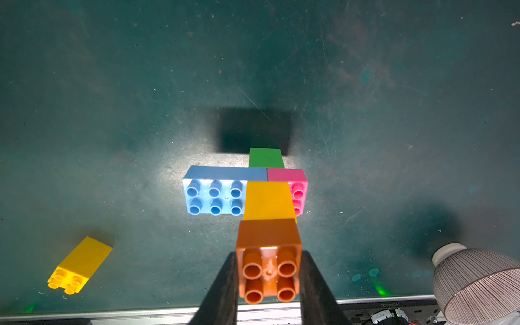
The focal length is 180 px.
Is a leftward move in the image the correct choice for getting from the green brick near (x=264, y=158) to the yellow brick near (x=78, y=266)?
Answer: yes
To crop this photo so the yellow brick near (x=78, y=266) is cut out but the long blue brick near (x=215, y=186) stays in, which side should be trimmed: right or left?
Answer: left
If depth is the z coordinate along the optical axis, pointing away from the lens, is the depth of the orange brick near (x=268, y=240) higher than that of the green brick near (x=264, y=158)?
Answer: no
